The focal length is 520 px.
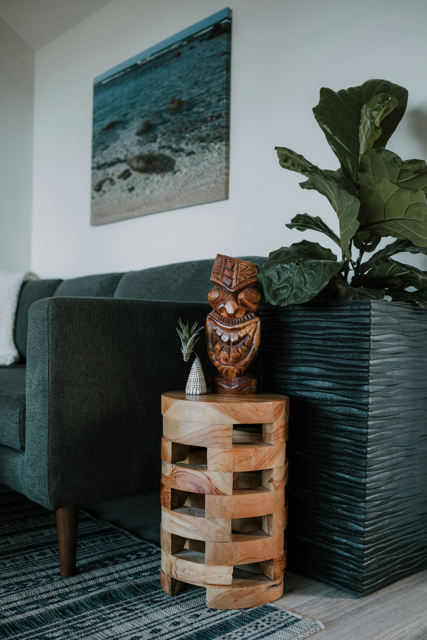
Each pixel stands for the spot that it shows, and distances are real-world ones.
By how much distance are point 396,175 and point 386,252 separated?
0.86 ft

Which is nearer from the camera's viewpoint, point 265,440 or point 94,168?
point 265,440

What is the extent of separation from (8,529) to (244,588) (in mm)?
835

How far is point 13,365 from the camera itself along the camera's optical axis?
2430mm

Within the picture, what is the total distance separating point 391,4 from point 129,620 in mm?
1921

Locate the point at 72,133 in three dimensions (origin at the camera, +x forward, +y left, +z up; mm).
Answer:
(3266, 879, 1169)

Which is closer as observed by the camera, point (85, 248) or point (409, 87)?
point (409, 87)

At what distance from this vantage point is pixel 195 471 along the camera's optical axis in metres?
1.19

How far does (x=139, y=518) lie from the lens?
1743 millimetres

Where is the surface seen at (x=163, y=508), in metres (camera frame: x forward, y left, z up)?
(1.27, 0.12, -0.46)

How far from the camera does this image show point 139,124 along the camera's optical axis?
2691 mm

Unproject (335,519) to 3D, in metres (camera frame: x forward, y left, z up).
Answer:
(1.30, -0.30, -0.50)

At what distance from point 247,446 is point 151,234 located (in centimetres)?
167

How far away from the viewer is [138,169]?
2.71 m

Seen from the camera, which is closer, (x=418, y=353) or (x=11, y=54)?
(x=418, y=353)

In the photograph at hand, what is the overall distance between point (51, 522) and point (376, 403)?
112 cm

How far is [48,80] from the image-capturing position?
3520 mm

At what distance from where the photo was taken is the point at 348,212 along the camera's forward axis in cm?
126

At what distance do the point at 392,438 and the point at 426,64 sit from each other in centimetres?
114

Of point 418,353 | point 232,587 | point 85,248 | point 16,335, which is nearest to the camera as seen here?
point 232,587

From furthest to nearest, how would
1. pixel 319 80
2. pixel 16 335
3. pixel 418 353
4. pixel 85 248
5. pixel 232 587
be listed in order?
1. pixel 85 248
2. pixel 16 335
3. pixel 319 80
4. pixel 418 353
5. pixel 232 587

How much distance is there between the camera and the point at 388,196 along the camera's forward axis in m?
1.26

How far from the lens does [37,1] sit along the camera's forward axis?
319 cm
